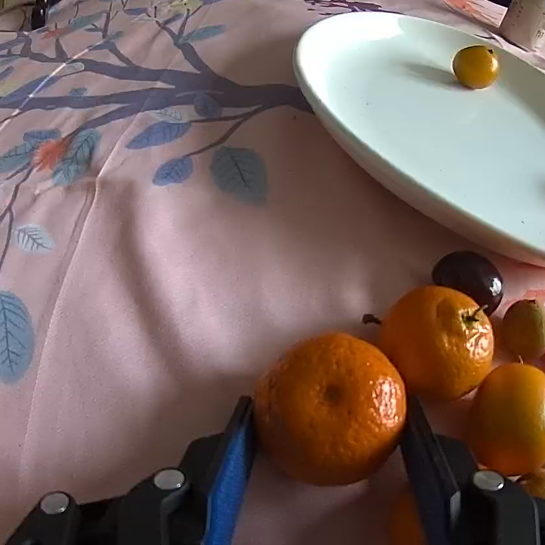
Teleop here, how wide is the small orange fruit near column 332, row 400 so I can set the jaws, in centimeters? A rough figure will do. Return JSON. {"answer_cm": 4}
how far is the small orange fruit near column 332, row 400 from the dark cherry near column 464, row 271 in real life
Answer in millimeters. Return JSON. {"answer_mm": 79}
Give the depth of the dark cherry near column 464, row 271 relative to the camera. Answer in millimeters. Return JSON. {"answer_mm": 148}
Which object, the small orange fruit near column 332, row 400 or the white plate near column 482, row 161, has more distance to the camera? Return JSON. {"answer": "white plate"}
